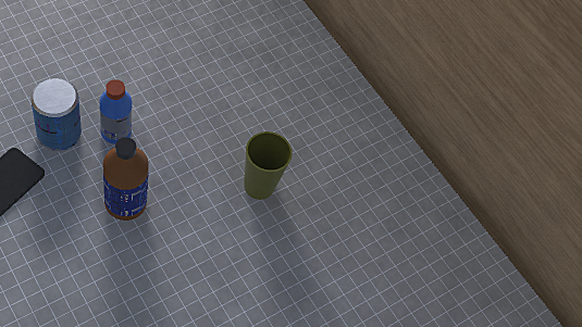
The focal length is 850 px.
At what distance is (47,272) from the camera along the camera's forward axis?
1.272m

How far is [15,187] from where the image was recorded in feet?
4.343

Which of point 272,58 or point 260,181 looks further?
point 272,58

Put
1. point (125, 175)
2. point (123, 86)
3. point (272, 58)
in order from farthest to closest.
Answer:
1. point (272, 58)
2. point (123, 86)
3. point (125, 175)

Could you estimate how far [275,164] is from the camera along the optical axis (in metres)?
1.382

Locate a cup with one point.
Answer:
(265, 156)

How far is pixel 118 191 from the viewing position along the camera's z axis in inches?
49.45

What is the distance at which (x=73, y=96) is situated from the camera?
1.308 metres

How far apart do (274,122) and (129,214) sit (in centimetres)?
31.3

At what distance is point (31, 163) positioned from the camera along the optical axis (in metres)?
1.350

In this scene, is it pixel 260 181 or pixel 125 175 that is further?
pixel 260 181

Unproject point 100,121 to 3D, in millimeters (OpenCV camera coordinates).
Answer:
(-312, -70, 1373)

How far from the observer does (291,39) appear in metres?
1.577

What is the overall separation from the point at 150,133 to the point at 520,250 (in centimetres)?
63.8

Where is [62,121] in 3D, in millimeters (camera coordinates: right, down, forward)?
(-357, -66, 1303)

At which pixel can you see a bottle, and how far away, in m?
(125, 180), 1.232 m

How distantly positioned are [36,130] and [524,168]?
77.0cm

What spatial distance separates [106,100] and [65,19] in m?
0.283

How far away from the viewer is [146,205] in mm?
1355
